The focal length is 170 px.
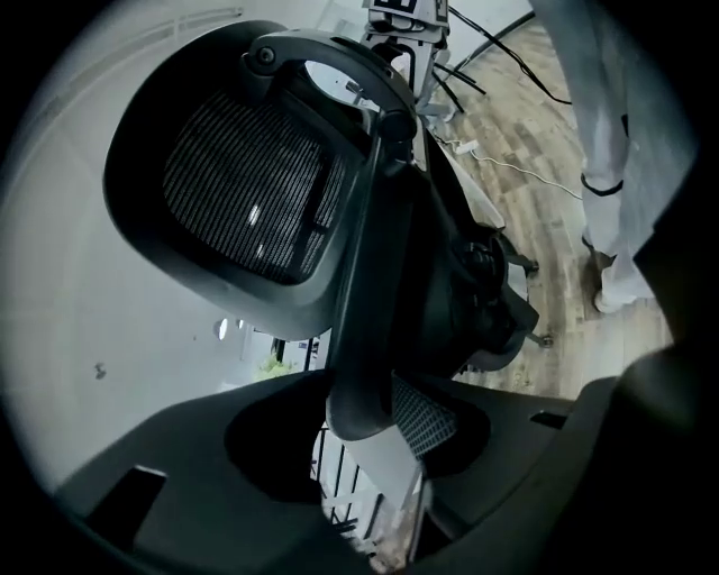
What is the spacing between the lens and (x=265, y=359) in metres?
0.579

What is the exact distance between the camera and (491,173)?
2.847 ft

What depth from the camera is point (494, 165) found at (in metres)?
0.840

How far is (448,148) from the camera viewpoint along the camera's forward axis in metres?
1.255

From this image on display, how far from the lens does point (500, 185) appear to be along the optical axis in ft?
2.655
